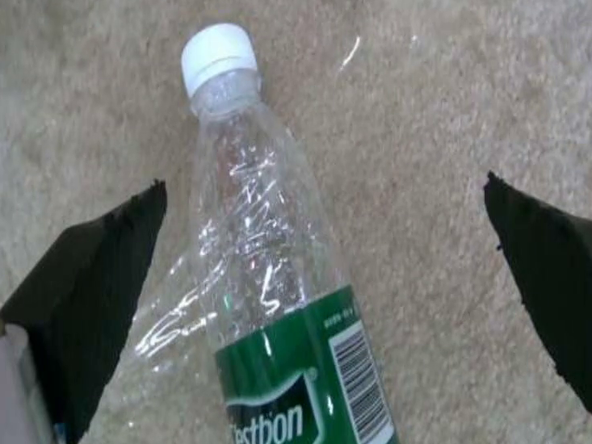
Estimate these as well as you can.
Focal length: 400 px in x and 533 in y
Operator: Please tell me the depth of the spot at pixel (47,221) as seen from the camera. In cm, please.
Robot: Maybe 19.4 centimeters.
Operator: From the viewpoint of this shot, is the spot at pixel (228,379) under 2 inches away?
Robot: No
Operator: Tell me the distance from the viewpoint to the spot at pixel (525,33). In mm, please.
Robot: 202 millimeters or so.
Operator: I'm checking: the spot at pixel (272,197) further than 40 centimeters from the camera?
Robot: No
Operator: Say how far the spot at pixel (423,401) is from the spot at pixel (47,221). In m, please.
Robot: roughly 0.196 meters
